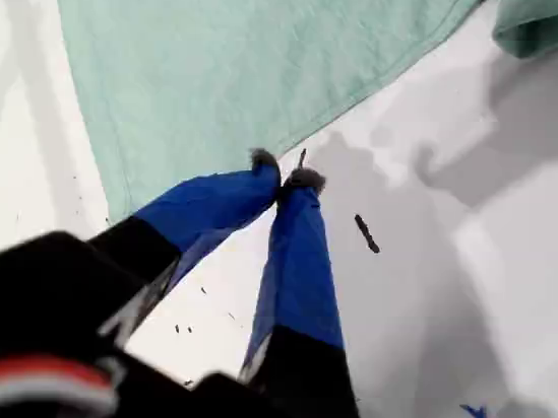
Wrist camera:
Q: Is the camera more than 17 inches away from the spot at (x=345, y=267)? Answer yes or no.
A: no
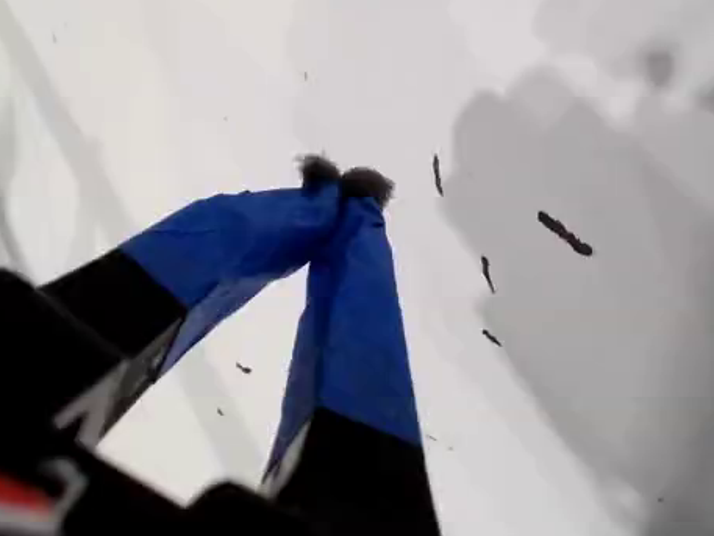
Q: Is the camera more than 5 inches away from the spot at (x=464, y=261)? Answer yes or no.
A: yes
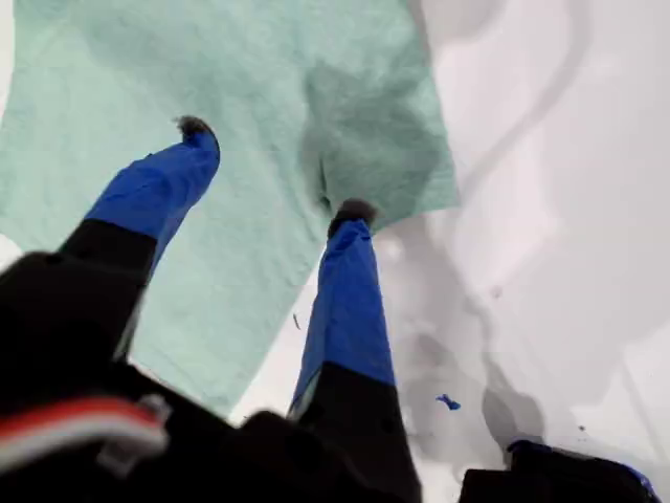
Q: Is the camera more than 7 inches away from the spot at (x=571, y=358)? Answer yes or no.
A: yes
